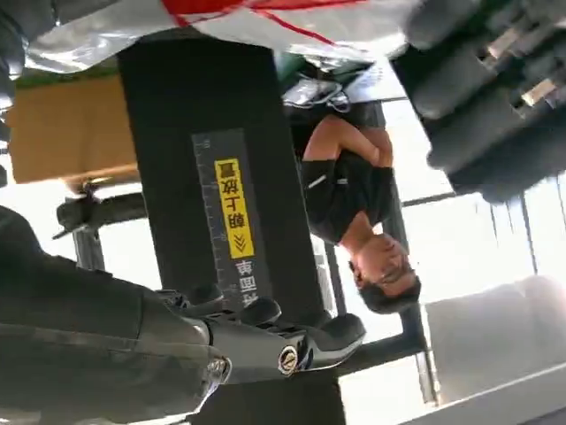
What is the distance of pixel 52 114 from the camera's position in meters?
0.436

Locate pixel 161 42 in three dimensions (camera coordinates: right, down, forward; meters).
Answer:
(-0.109, -0.151, 0.335)

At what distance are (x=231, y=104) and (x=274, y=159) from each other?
6.3 cm

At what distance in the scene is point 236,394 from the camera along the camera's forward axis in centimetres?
33.7

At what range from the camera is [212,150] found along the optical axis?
34.2 cm

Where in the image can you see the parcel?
(241, 19)

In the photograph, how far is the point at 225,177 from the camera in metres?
0.344

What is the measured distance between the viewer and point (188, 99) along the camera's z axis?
13.34 inches

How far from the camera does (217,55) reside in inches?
13.55

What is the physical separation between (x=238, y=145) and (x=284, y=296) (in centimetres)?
14.3

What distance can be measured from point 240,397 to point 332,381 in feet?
0.282

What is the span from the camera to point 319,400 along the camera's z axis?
0.353m

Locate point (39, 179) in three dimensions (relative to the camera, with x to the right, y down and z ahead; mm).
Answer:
(-292, -40, 441)

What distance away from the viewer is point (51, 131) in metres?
0.437

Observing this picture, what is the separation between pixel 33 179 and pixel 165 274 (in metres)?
0.244
